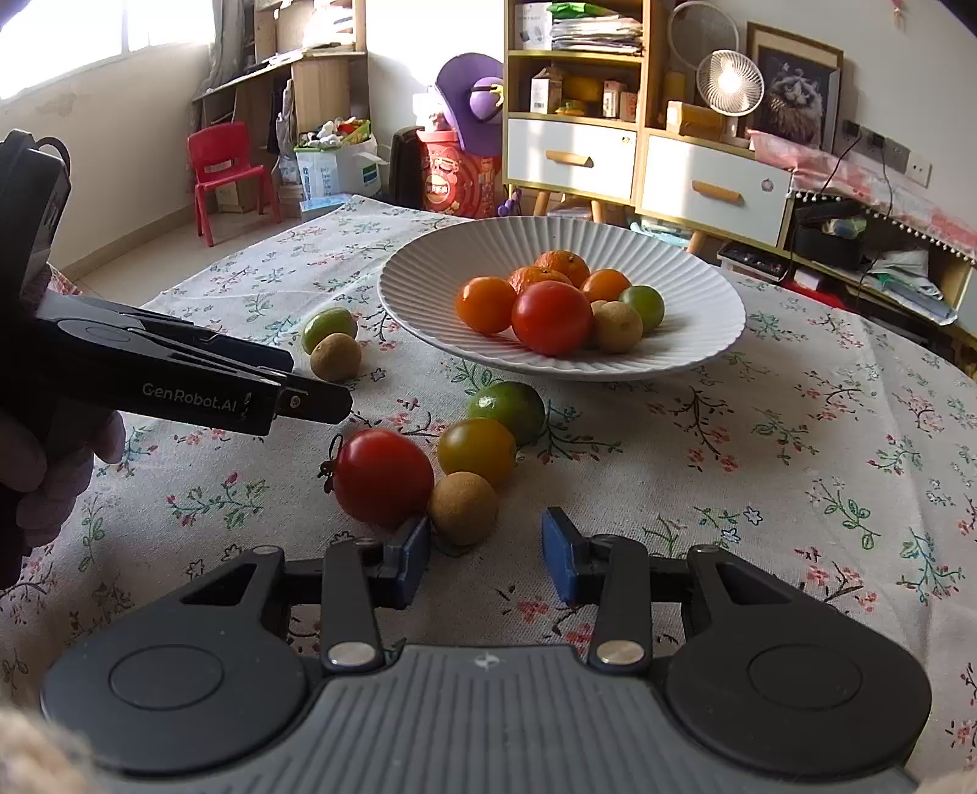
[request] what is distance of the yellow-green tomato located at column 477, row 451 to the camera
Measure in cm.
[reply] Approx. 16.9 centimetres
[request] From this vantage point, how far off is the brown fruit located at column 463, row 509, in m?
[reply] Approx. 0.149 metres
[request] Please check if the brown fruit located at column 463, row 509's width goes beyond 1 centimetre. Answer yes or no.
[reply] Yes
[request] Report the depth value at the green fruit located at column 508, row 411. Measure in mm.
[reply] Approx. 186 millimetres
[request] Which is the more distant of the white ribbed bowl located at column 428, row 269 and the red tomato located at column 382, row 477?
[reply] The white ribbed bowl
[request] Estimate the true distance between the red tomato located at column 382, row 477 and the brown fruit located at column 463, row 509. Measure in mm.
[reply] Approx. 30 millimetres
